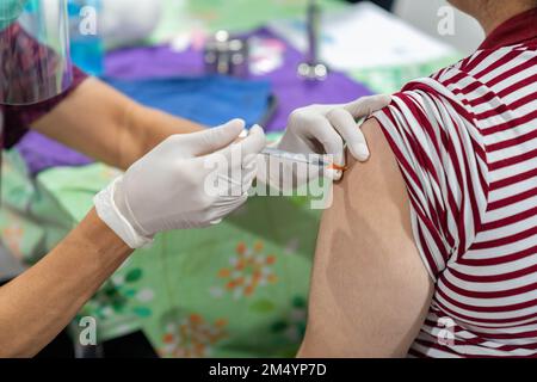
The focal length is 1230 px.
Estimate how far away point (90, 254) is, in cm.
120.3
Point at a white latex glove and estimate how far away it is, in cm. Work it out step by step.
Location: (183, 184)
Endpoints: (105, 222), (265, 141)
Size in the image = sqrt((265 - 105)^2 + (222 - 141)^2) = 179 px
True size: about 17.0 cm
Distance from the camera = focal length * true size / size in the image = 1230 * 17.0 / 179 = 116.8 cm
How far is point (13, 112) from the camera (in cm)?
150.1
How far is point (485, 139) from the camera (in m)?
1.092
